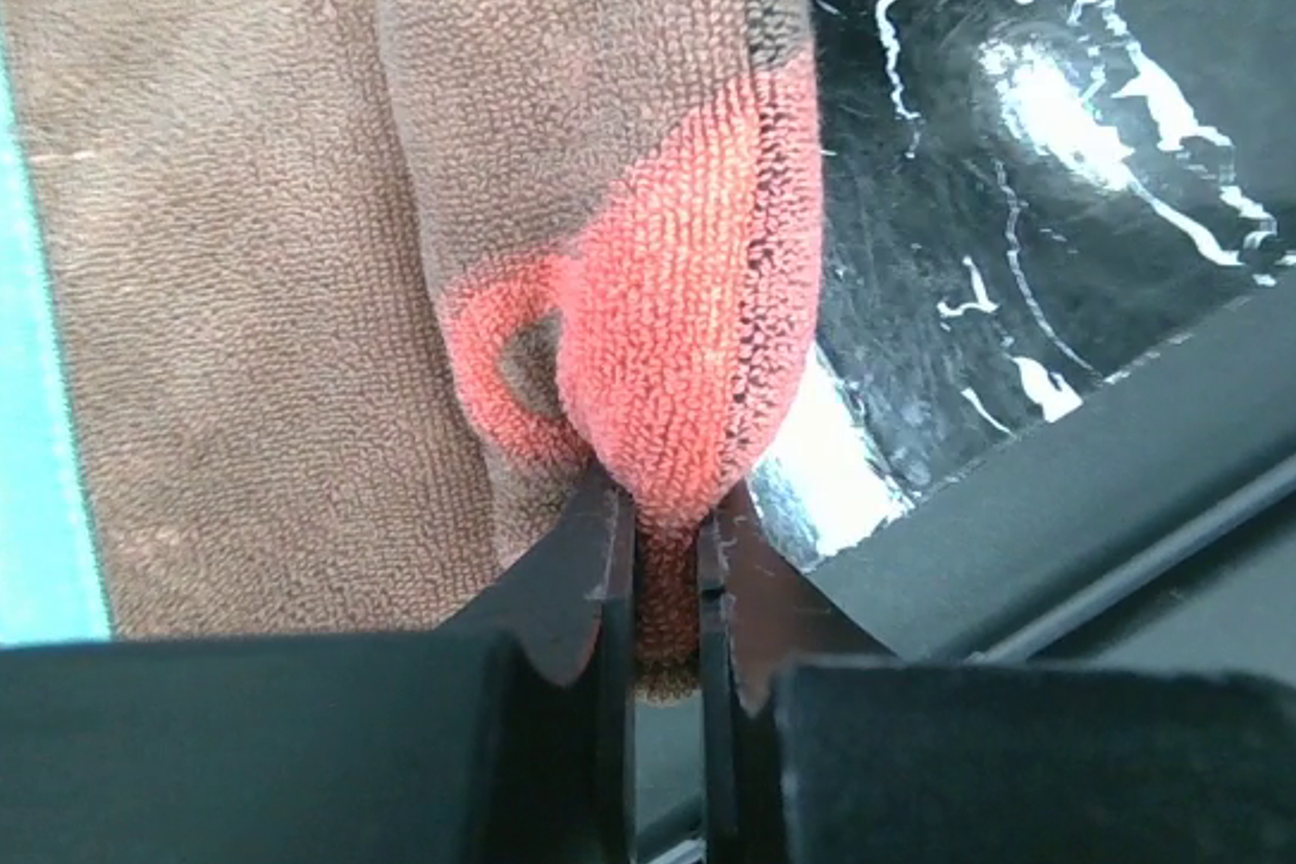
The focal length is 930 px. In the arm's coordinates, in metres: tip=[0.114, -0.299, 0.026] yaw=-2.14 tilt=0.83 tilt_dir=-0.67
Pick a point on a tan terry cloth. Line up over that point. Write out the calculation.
Tan terry cloth: pixel (426, 163)
Spot straight below the gripper: (674, 494)
Offset right in the image ≈ -0.036 m
Offset up in the image ≈ 0.048 m
Image right, in the arm's axes = (cos(yaw), sin(yaw)) = (cos(-2.14), sin(-2.14)) = (-0.539, -0.842)
Image up, in the arm's axes = (-sin(yaw), cos(yaw)) = (0.842, -0.539)
Move = offset right · image right + offset up · image up = -0.036 · (-0.539, -0.842) + 0.048 · (0.842, -0.539) = (0.060, 0.004) m
Goal = tip + move = (0.114, -0.299) + (0.060, 0.004) = (0.174, -0.295) m
Length of the move = √(0.060² + 0.004²) = 0.060 m
Lined up to begin with (within 0.02 m)? 0.060 ≥ 0.02, so no
